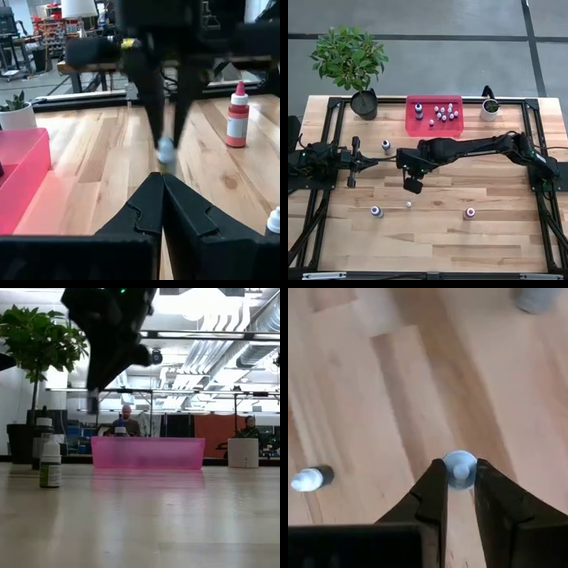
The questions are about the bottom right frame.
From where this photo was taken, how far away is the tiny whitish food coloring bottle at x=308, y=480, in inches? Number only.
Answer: 8
